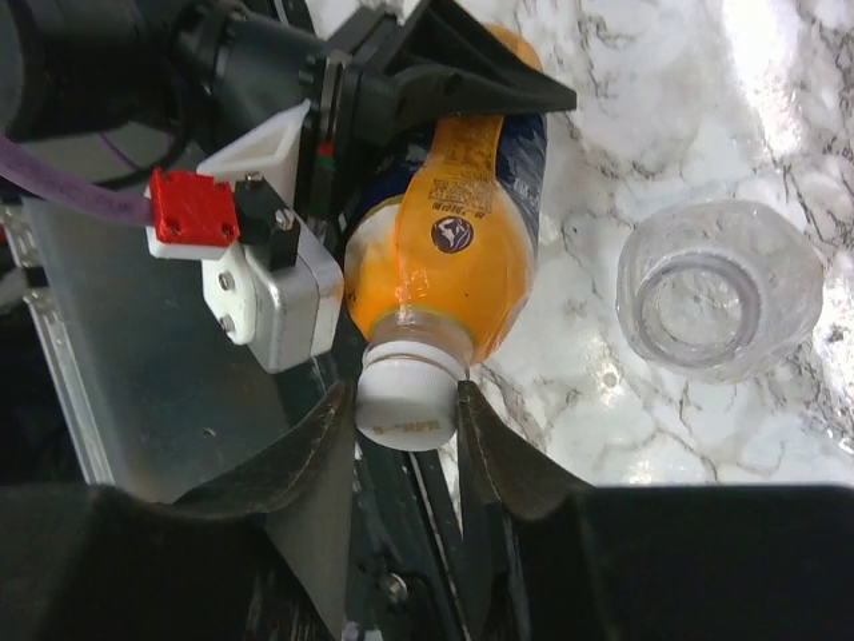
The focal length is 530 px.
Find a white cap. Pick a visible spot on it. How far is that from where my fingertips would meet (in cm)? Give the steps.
Where the fingertips would meet: at (409, 392), depth: about 14.9 cm
White cap: at (407, 381), depth: about 13.5 cm
Forward = object depth - fingertip depth = 13.5 - 14.9 = -1.4 cm
Right of the fingertips: about 0.0 cm
Down from the fingertips: about -0.5 cm
Straight-line distance = sqrt(forward^2 + right^2 + down^2) = sqrt((-1.4)^2 + 0.0^2 + (-0.5)^2) = 1.5 cm
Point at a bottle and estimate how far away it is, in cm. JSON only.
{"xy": [441, 257], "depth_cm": 16.1}
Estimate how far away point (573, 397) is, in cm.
36.1
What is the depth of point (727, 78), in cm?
28.2
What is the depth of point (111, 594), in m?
0.038
